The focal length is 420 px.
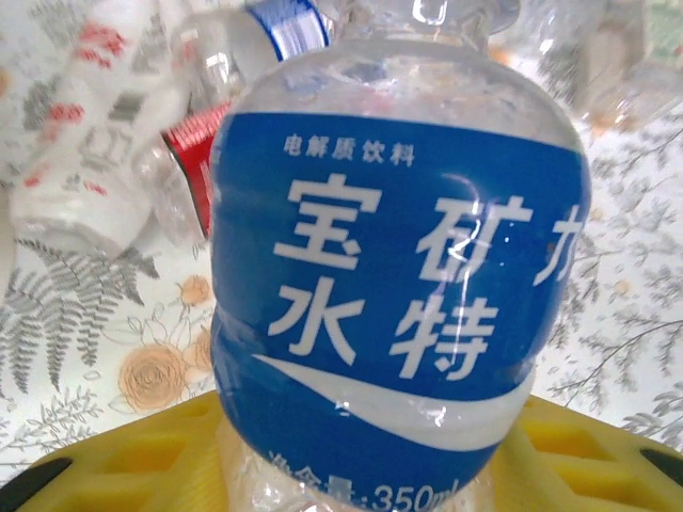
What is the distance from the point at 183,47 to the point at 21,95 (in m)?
0.141

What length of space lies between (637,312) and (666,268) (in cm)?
4.2

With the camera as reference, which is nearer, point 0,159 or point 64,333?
point 64,333

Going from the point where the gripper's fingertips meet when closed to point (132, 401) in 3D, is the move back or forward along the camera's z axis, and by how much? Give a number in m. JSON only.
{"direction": "forward", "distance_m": 0.154}

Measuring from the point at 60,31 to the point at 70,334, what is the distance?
22.5 centimetres

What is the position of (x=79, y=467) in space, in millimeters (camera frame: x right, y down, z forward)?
(-40, 32, 62)

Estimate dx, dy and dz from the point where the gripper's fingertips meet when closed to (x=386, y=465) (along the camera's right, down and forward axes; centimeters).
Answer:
(0.4, -0.6, -3.8)

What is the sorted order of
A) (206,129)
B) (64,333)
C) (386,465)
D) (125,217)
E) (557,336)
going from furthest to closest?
(557,336), (64,333), (125,217), (206,129), (386,465)

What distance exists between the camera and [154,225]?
275 millimetres

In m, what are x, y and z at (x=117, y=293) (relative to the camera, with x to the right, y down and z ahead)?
(-0.144, 0.024, 0.262)

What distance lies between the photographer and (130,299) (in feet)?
0.859

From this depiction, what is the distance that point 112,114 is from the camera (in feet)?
0.846

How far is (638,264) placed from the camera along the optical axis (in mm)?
293

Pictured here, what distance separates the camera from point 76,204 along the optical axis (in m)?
0.215

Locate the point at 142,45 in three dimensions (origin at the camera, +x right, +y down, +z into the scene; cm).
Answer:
(-14.0, -14.6, 28.3)

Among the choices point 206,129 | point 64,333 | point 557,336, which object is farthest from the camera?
point 557,336

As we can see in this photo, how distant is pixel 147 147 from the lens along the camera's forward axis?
20.9 centimetres

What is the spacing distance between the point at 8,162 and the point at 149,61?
0.118 meters

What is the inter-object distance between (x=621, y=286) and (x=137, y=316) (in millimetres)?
326

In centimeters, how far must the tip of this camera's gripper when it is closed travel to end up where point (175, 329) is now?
19.8

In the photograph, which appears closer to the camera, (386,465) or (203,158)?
(386,465)

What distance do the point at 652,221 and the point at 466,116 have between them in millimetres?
327

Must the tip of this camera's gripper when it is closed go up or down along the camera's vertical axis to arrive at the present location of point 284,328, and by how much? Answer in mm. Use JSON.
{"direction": "up", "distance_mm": 25}

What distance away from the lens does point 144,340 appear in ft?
0.841

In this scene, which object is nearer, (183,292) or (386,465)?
(386,465)

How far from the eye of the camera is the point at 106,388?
0.814 ft

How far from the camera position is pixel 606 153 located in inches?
12.35
